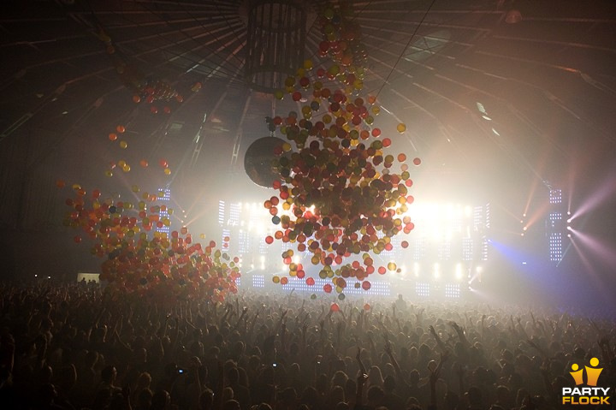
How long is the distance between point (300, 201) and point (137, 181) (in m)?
11.7

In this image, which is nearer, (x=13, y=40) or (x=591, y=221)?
(x=13, y=40)

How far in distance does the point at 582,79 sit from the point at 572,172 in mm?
5542

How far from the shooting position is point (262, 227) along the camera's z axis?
812 inches

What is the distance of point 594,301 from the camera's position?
12.7 metres

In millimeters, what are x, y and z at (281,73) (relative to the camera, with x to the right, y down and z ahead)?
(-459, -2317, 6523)

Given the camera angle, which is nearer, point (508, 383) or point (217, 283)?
point (508, 383)

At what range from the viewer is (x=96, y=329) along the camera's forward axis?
4.56m

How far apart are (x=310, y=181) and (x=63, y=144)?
1130cm

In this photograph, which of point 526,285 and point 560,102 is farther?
point 526,285

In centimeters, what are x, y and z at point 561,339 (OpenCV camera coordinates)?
(416, 220, 608)

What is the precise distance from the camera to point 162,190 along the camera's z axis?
16.7m

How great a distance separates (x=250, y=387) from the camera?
3545 mm

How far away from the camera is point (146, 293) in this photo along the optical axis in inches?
344

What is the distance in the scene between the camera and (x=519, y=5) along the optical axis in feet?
17.7

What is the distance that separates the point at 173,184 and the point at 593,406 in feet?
54.5

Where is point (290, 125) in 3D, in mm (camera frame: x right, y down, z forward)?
(-309, -1403, 6543)

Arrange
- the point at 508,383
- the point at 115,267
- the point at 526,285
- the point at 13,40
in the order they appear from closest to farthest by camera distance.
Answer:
the point at 508,383
the point at 13,40
the point at 115,267
the point at 526,285

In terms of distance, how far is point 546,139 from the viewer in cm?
994

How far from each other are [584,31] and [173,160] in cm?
1452

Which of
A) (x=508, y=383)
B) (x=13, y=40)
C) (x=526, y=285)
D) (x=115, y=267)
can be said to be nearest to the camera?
(x=508, y=383)

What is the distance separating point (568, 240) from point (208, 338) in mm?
14028

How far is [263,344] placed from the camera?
15.1 ft
